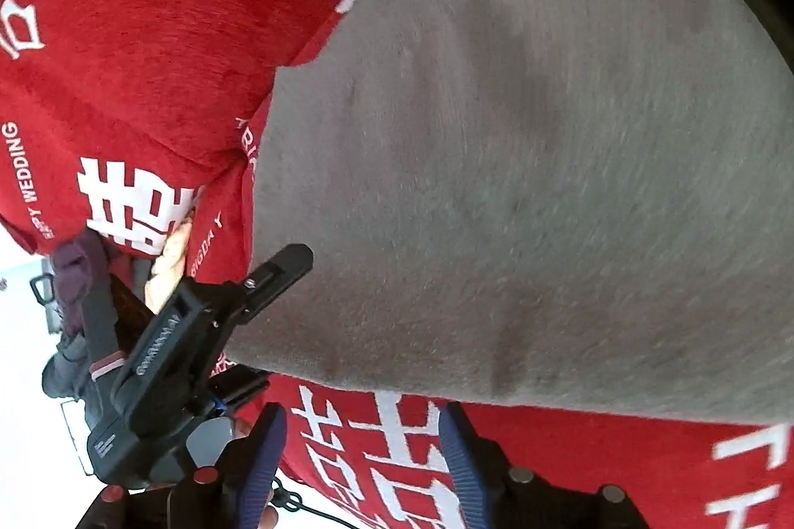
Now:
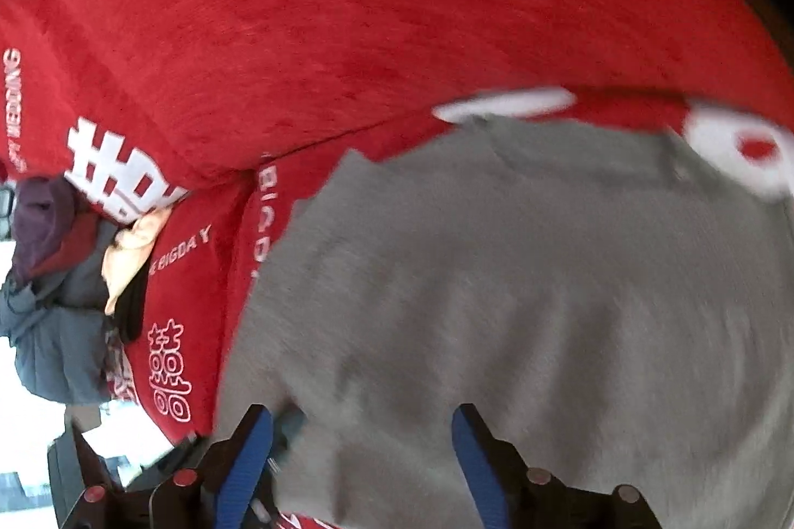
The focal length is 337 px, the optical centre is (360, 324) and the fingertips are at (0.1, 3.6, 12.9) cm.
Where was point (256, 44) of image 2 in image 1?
[177, 17]
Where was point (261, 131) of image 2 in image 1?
[215, 88]
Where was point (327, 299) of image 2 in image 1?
[293, 188]
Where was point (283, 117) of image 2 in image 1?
[225, 67]
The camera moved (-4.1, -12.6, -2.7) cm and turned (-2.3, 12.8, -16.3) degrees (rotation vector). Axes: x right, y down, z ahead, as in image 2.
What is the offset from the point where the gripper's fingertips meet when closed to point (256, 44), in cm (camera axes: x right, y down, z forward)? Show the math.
In image 1: (177, 17)
Lens distortion: too large to triangulate
Depth by eye ≈ 14.3 cm
Right of the camera ≈ -6.3 cm
Down from the camera ≈ -16.9 cm
Offset = (right, down, depth) - fingertips = (-6.3, -16.9, 14.3) - (0.1, 3.6, 12.9) = (-6.4, -20.5, 1.4) cm
Between the fingers? no
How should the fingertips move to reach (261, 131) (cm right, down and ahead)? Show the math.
In image 1: (215, 88)
Lens distortion: too large to triangulate
Depth by eye ≈ 25.0 cm
Right of the camera ≈ -8.7 cm
Down from the camera ≈ -16.9 cm
Offset = (right, down, depth) - fingertips = (-8.7, -16.9, 25.0) - (0.1, 3.6, 12.9) = (-8.8, -20.5, 12.1) cm
Between the fingers? no
